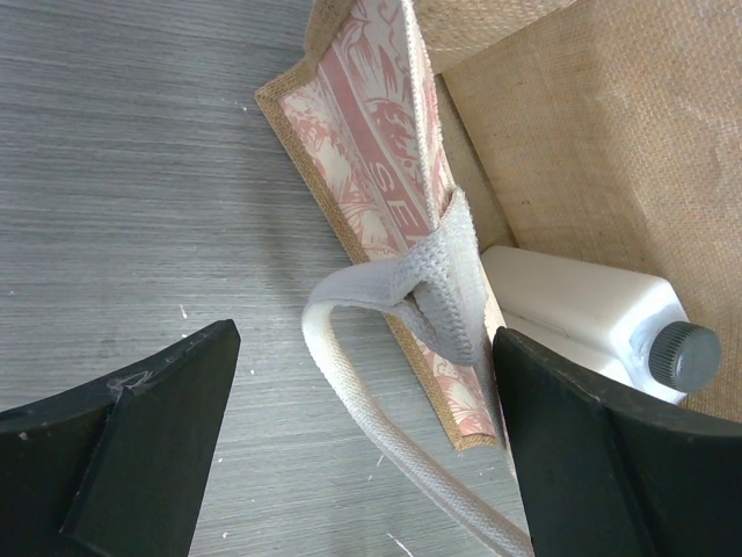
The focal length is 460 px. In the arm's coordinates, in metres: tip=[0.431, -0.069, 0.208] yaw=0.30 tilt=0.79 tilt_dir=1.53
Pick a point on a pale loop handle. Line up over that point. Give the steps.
Pale loop handle: at (387, 289)
Spot straight below the gripper: (281, 265)
Gap right in the image ≈ -0.003 m
Gap up in the image ≈ 0.019 m, ignoring height (the point only appears below the landing spot because of the viewpoint)
Image right, in the arm's axes = (cos(yaw), sin(yaw)) = (cos(0.30), sin(0.30)) = (0.955, 0.296)
Image up, in the arm's axes = (-sin(yaw), cos(yaw)) = (-0.296, 0.955)
Move = gap right × image right + gap up × image up = -0.003 × (0.955, 0.296) + 0.019 × (-0.296, 0.955) = (-0.008, 0.017) m
New position = tip + move = (0.431, -0.069) + (-0.008, 0.017) = (0.423, -0.052) m
Distance to move = √((-0.008)² + 0.017²) = 0.019 m
Lined up already (within 0.02 m)? 0.019 < 0.02, so yes
